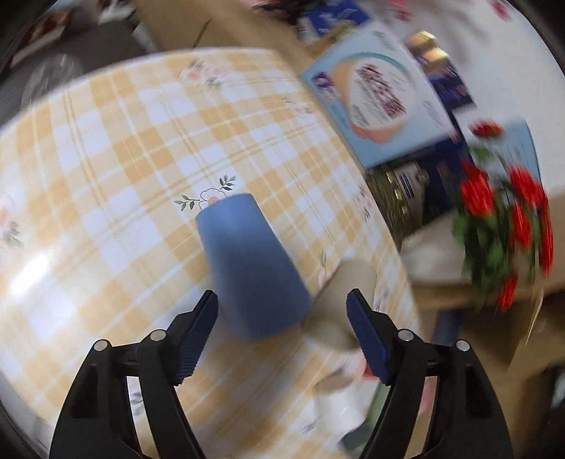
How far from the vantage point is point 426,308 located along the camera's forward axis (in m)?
0.45

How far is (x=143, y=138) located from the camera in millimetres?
167

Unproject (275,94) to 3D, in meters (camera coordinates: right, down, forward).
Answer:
(-0.010, -0.222, 0.294)

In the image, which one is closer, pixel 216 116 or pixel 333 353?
pixel 216 116

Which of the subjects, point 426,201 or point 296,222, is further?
point 426,201

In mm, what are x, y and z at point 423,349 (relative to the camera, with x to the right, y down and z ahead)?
(54, 44, 61)

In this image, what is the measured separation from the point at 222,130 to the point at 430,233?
0.47 m

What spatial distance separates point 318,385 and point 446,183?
1.975ft

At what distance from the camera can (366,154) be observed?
44.4cm

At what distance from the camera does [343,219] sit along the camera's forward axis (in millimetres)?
328

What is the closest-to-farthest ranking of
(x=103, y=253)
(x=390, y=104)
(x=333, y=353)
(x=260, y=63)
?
(x=103, y=253) < (x=333, y=353) < (x=260, y=63) < (x=390, y=104)

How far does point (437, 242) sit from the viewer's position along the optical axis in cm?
39.2

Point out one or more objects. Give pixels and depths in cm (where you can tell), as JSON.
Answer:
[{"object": "blue plastic cup", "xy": [249, 265], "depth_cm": 15.0}, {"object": "beige plastic cup", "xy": [348, 289]}]

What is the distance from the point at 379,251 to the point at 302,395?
28.5cm

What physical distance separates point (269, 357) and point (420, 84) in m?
0.51

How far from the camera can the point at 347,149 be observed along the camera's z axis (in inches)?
17.27

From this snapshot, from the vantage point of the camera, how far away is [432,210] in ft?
1.85

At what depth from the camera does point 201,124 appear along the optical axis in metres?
0.21
